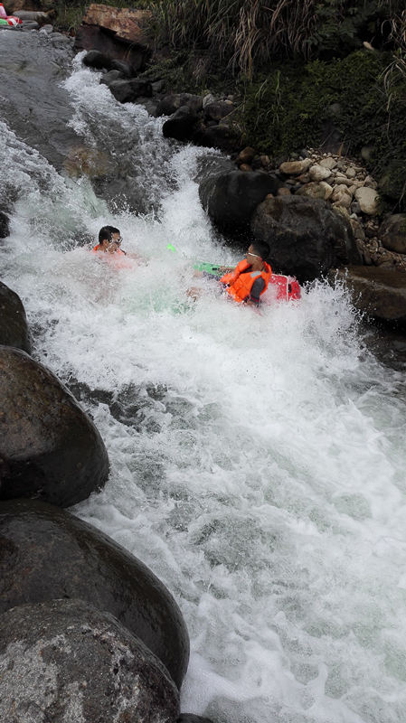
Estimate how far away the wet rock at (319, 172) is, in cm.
698.2
